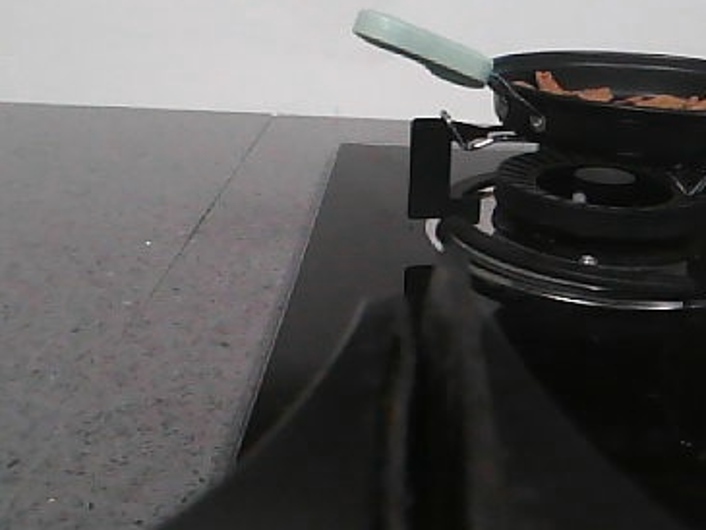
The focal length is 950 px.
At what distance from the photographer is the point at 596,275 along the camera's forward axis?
0.400m

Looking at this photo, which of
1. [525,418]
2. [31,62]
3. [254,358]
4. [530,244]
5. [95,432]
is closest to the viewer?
[525,418]

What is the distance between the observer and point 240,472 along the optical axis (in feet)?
0.265

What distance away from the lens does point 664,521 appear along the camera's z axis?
73 millimetres

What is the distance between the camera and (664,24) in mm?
697

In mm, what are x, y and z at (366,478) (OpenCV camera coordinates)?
(1, 17, 79)

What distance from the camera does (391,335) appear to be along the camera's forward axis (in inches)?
4.45

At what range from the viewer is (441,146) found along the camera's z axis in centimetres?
44.3

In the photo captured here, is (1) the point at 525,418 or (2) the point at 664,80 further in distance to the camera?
(2) the point at 664,80

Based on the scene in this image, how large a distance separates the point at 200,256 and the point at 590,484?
397mm

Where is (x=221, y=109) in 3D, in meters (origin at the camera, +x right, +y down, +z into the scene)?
(-0.104, -0.123, 0.749)

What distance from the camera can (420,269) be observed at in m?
0.446

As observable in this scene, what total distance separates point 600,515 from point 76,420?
280mm

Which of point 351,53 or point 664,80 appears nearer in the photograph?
point 664,80

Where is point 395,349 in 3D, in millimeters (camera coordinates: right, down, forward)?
(5, 10, 111)

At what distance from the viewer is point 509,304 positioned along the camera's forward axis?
0.408 metres

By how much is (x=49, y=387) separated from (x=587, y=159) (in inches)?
9.38

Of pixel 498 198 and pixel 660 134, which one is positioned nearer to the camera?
pixel 660 134

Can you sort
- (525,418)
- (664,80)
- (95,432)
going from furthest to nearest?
(664,80) > (95,432) > (525,418)

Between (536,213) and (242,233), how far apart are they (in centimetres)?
15.5

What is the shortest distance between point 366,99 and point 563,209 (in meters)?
0.341

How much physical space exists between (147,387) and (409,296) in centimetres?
11.9

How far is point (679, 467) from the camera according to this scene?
299 mm
